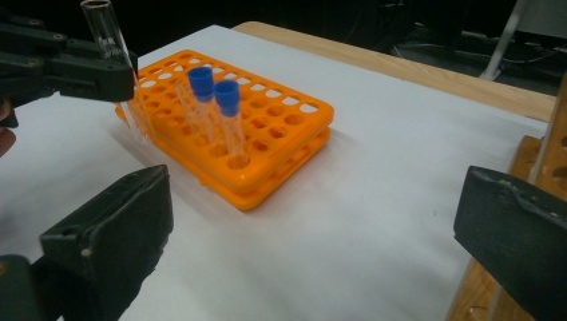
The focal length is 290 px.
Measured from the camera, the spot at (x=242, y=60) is 45.9 cm away.
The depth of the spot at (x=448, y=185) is 25.5 cm.
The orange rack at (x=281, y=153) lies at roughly 23.4 cm from the camera.
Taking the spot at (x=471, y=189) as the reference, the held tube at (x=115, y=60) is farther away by 9.7 cm.
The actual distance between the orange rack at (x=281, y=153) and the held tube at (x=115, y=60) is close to 12.9 cm.
